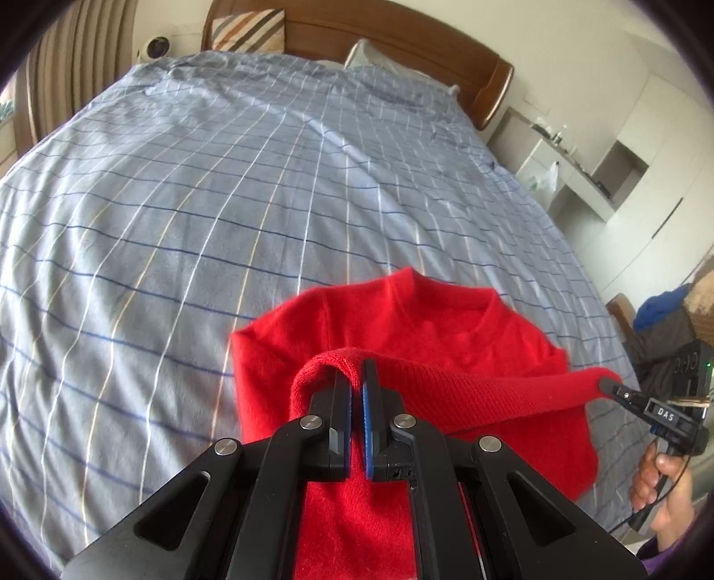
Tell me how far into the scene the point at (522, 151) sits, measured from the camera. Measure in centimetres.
130.1

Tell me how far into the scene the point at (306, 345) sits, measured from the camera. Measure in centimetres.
20.8

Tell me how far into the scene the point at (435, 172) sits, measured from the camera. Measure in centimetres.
56.5

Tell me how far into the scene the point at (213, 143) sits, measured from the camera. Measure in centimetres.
36.4

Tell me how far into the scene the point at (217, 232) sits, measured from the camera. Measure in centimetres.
25.3

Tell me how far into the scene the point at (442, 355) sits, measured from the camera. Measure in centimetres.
24.9

